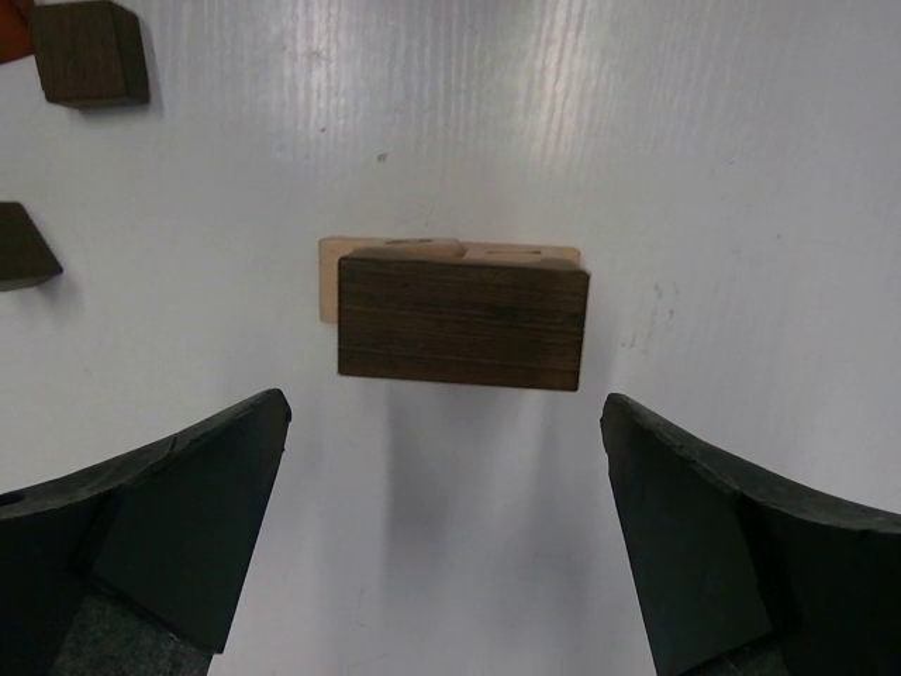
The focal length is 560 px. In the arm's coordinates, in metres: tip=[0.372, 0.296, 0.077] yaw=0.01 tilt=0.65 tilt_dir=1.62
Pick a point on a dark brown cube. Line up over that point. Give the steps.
Dark brown cube: at (30, 264)
Where the gripper would land: (454, 347)
Gap right in the picture ~ -0.153 m
Gap up in the picture ~ 0.032 m
Picture right, in the arm's axes = (cos(yaw), sin(yaw)) = (cos(0.01), sin(0.01)) = (1.000, 0.010)
Picture up, in the arm's axes = (-sin(yaw), cos(yaw)) = (-0.010, 1.000)
Move = gap right * picture right + gap up * picture up = -0.153 * (1.000, 0.010) + 0.032 * (-0.010, 1.000) = (-0.153, 0.030) m
Goal = tip + move = (0.372, 0.296) + (-0.153, 0.030) = (0.219, 0.326) m
Length of the move = sqrt((-0.153)**2 + 0.030**2) = 0.156 m
Already lined up (within 0.02 m)? 0.156 >= 0.02, so no
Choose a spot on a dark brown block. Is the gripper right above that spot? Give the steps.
Dark brown block: at (89, 48)
Where the gripper would land: (454, 347)
Gap right in the picture ~ -0.118 m
Gap up in the picture ~ 0.102 m
Picture right, in the arm's axes = (cos(yaw), sin(yaw)) = (cos(0.01), sin(0.01)) = (1.000, 0.010)
Picture up, in the arm's axes = (-sin(yaw), cos(yaw)) = (-0.010, 1.000)
Move = gap right * picture right + gap up * picture up = -0.118 * (1.000, 0.010) + 0.102 * (-0.010, 1.000) = (-0.119, 0.101) m
Goal = tip + move = (0.372, 0.296) + (-0.119, 0.101) = (0.253, 0.397) m
Length of the move = sqrt((-0.119)**2 + 0.101**2) = 0.156 m
Lined up (within 0.02 m)? 0.156 >= 0.02, so no
